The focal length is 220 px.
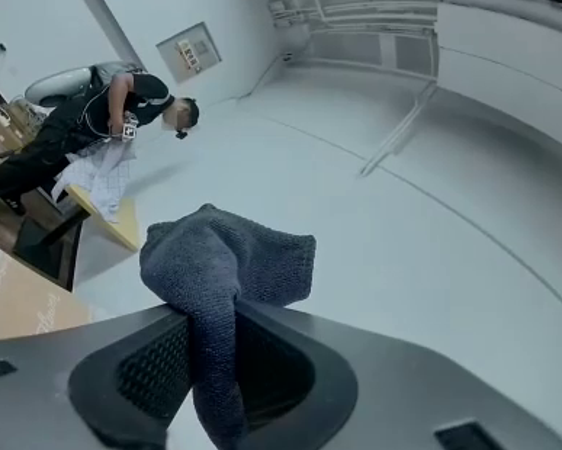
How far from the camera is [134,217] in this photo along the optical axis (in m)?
1.420

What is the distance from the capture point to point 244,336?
0.093m

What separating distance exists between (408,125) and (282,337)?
1641mm

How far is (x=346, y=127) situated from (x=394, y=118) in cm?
34.0

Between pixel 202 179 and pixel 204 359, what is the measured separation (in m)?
1.582

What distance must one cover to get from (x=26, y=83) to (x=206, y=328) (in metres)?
2.759

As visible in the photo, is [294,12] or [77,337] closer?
[77,337]

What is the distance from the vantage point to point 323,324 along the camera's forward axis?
0.289 ft

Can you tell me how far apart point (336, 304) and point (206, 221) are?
33.71 inches

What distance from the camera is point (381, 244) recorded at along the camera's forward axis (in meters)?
0.970

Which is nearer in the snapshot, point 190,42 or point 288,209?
point 288,209

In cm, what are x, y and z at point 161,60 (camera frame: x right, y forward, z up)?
(-108.8, 157.1, 163.5)

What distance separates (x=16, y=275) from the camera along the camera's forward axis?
0.301 m

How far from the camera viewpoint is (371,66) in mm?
1695

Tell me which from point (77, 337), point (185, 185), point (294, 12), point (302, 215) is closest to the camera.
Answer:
point (77, 337)

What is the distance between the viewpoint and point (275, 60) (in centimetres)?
227.3

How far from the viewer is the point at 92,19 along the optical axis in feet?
3.152

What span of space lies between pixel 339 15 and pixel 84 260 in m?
3.048

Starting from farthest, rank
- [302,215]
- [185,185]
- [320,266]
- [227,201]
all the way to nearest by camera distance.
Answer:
[185,185]
[227,201]
[302,215]
[320,266]

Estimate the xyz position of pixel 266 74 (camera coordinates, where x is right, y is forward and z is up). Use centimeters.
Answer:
(-8.6, 231.1, 180.0)

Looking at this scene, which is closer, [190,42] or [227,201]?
[227,201]

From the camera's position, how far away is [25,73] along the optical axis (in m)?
0.820

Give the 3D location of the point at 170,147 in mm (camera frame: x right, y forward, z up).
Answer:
(-1102, 1943, 791)
